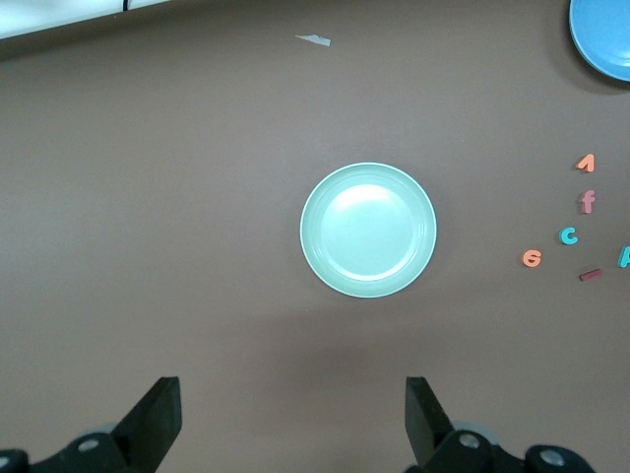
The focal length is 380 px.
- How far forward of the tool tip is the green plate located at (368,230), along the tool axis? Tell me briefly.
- Roughly 0.411 m ahead of the tips.
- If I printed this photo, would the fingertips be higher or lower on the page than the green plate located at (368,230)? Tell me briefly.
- The fingertips are lower in the photo.
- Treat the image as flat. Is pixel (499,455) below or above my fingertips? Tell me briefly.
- Pixel (499,455) appears below the fingertips in the image.
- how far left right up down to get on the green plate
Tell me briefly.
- Just 0.085 m to the right and 0.043 m up.
